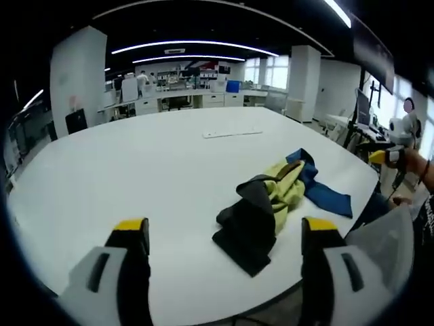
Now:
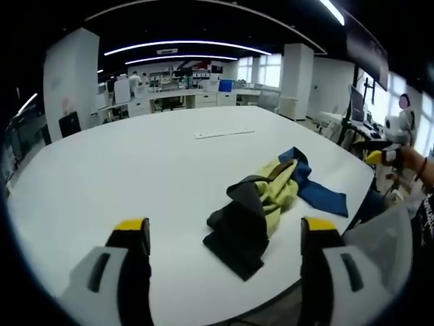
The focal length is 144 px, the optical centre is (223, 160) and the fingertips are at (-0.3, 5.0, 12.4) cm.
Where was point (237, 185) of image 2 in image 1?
[247, 184]
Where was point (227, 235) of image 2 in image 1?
[236, 232]
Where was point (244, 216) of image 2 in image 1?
[253, 214]
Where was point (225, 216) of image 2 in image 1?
[234, 214]
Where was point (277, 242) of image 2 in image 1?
[283, 240]
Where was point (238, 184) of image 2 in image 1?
[247, 182]
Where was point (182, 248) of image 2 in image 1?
[190, 244]
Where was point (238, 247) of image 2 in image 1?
[246, 244]
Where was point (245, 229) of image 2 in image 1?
[254, 226]
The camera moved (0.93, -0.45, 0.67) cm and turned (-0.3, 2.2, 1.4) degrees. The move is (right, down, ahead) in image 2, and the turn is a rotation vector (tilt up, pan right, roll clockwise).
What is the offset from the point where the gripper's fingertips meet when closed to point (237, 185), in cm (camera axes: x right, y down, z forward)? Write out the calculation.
Match in image 1: (247, 184)
Lens distortion: small
Corrected for the turn = (247, 184) rotated by (0.3, -2.2, -1.4) degrees = (242, 183)
Parallax in x = 242 - 237 = 5 px, too small to triangulate
Depth ≈ 28.7 cm
Right of the camera ≈ 3.0 cm
Down from the camera ≈ 5.2 cm
Offset = (right, down, depth) - fingertips = (3.0, 5.2, 28.7) - (-0.3, 5.0, 12.4) = (3.3, 0.2, 16.3) cm
Between the fingers? no
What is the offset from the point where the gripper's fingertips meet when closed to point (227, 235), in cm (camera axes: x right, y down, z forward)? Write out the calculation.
Match in image 1: (236, 232)
Lens distortion: small
Corrected for the turn = (236, 232) rotated by (0.3, -2.2, -1.4) degrees = (232, 231)
Parallax in x = 232 - 227 = 5 px, too small to triangulate
Depth ≈ 21.5 cm
Right of the camera ≈ 0.7 cm
Down from the camera ≈ 12.4 cm
Offset = (right, down, depth) - fingertips = (0.7, 12.4, 21.5) - (-0.3, 5.0, 12.4) = (1.0, 7.4, 9.1) cm
Between the fingers? no
